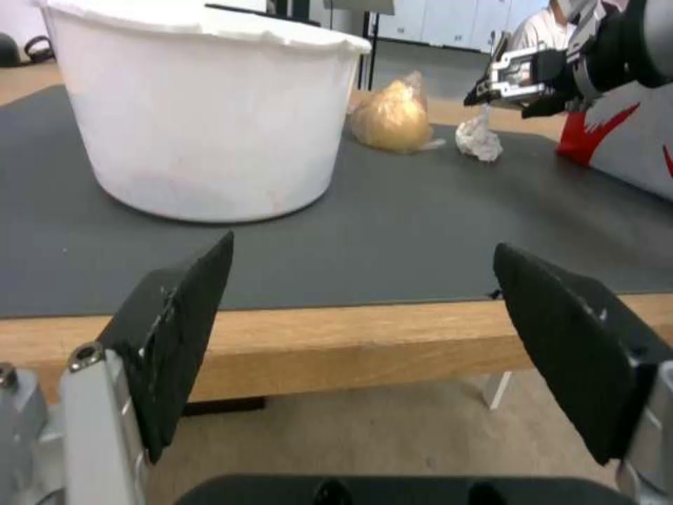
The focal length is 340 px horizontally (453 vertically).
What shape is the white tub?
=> It is round, with sides that narrow toward the base.
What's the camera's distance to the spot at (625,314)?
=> 8.3 cm.
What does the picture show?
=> A robot gripper's view of a wooden-edged table with a grey mat, a large white tub, a bagged item, a crumpled whitish item and another robot arm.
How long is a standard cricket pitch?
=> A standard cricket pitch is 22 yards long, or about 20 metres.
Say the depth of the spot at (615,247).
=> 28.1 cm.
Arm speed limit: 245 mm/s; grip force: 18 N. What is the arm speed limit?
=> The arm speed limit is 245 mm/s.
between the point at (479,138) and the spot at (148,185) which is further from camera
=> The point at (479,138).
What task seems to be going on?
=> Robot arms seem to be handling items on a table, with one gripper at a crumpled whitish item.
